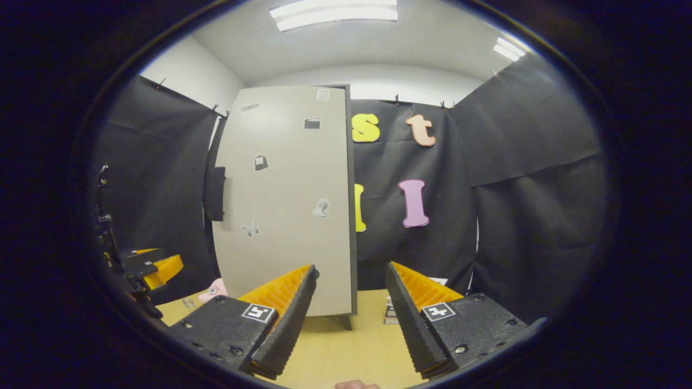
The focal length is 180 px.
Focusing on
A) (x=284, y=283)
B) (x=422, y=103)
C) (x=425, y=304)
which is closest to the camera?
(x=425, y=304)

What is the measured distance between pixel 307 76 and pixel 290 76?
160 millimetres

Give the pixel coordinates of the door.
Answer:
(286, 205)

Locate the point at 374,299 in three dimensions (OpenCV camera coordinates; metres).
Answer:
(0.118, 0.487, 0.618)

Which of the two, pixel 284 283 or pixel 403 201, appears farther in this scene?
pixel 403 201

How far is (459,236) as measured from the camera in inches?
30.76

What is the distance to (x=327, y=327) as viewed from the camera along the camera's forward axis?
412 mm

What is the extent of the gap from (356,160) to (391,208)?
339 millimetres

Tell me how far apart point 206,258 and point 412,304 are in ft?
3.571

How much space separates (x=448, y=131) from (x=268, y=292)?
1.198m

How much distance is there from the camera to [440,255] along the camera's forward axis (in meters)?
0.787

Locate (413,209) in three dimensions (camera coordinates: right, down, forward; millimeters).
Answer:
(337, 65, 834)

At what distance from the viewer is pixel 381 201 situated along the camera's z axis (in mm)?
858

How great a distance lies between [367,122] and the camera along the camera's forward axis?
0.924 metres

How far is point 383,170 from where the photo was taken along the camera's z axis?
2.893 feet

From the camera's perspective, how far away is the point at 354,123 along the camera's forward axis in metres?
0.925

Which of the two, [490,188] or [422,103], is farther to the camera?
[422,103]

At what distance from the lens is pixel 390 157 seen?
0.890m
